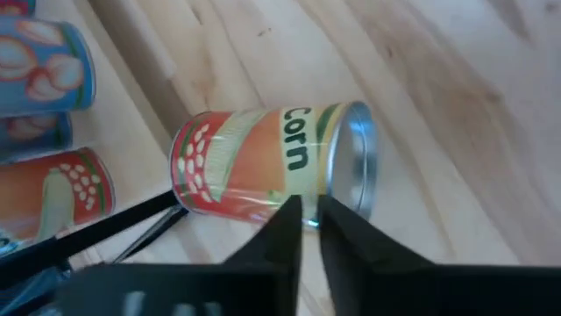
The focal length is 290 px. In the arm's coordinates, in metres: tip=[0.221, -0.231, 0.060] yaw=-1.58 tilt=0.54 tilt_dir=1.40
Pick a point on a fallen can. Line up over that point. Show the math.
Fallen can: at (273, 165)
Going straight down, the gripper lands at: (348, 177)
Error right in the image ≈ -0.018 m
Error up in the image ≈ 0.014 m
Image right, in the arm's axes = (cos(yaw), sin(yaw)) = (cos(-1.58), sin(-1.58)) = (-0.009, -1.000)
Image up, in the arm's axes = (-sin(yaw), cos(yaw)) = (1.000, -0.009)
Move = error right * image right + error up * image up = -0.018 * (-0.009, -1.000) + 0.014 * (1.000, -0.009) = (0.014, 0.018) m
Target = tip + move = (0.221, -0.231) + (0.014, 0.018) = (0.235, -0.213) m
Length of the move = sqrt(0.014^2 + 0.018^2) = 0.023 m
Lined up before the move (within 0.02 m)? 0.023 >= 0.02, so no
